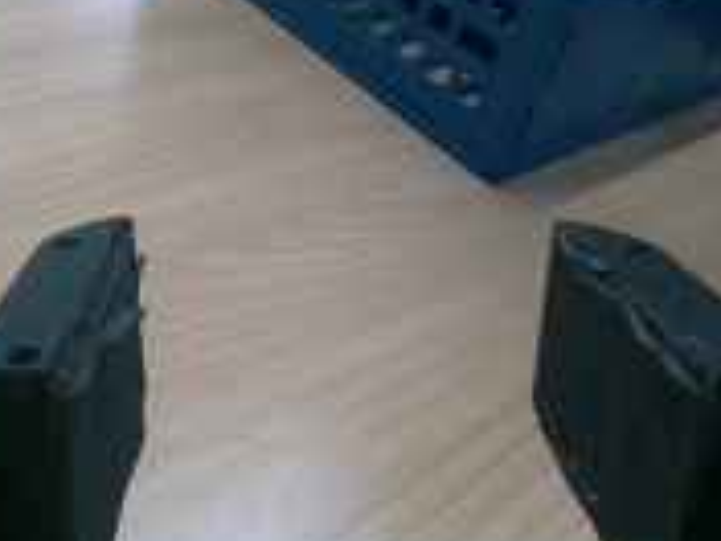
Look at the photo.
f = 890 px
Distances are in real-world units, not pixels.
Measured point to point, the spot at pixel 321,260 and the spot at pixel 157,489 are 0.114 metres apart.
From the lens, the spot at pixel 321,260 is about 0.314 metres away.
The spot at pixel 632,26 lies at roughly 0.379 metres from the camera.
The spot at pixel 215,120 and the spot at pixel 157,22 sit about 0.080 metres from each other.
